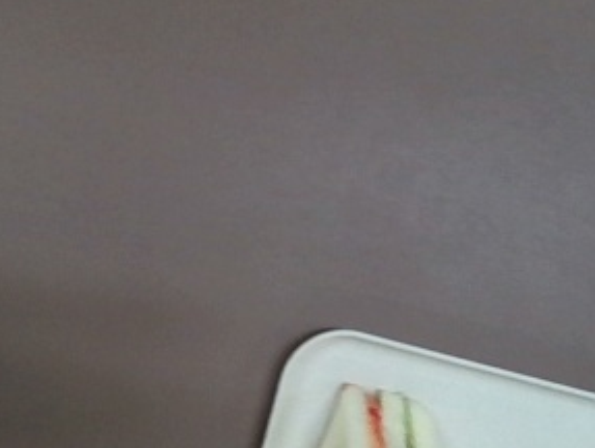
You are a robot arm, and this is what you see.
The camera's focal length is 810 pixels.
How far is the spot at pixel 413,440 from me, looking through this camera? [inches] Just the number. 17.2
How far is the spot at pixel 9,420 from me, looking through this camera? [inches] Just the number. 16.6
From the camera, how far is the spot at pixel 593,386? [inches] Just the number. 17.6
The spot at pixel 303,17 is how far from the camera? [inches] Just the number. 17.1
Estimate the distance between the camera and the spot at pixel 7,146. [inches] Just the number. 16.6
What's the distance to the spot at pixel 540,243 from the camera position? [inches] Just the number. 17.5
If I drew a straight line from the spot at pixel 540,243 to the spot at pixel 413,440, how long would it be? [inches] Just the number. 4.9
